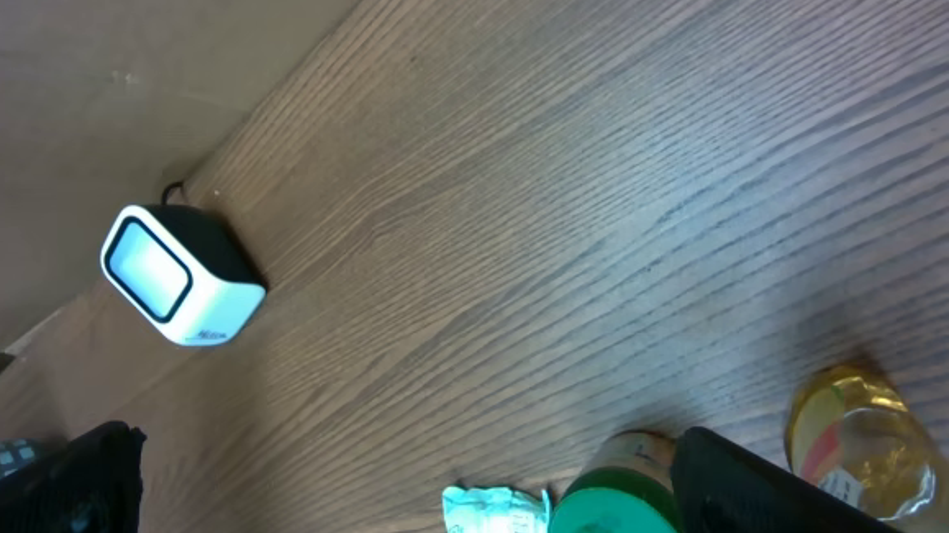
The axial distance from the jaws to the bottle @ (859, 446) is 3 in.
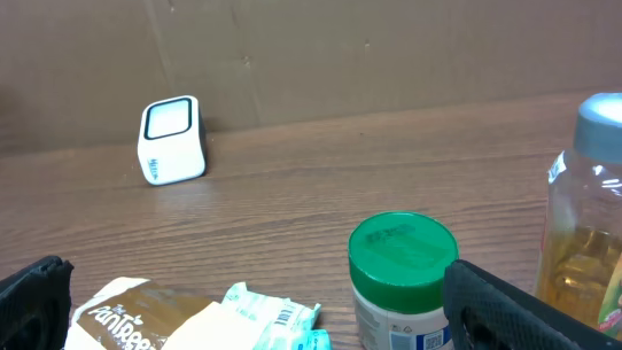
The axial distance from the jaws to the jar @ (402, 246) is 4 in.
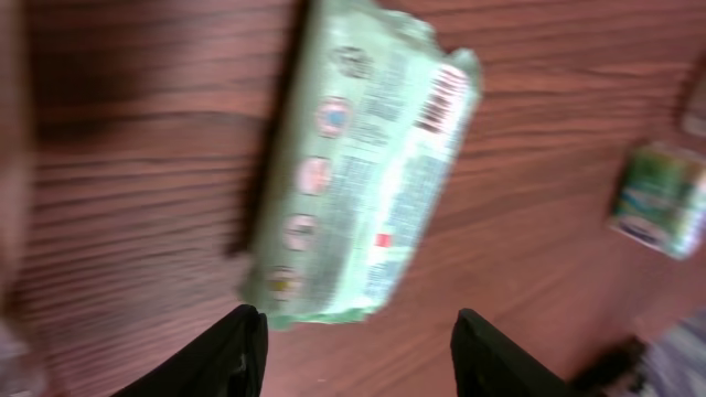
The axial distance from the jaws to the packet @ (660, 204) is 6 in.
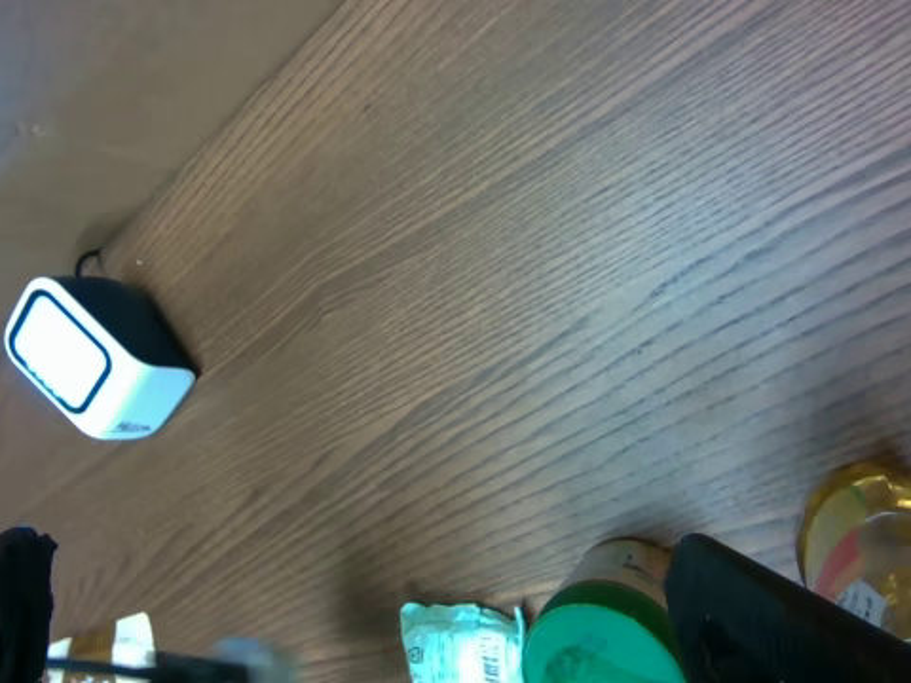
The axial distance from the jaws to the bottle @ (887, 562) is 3 in.
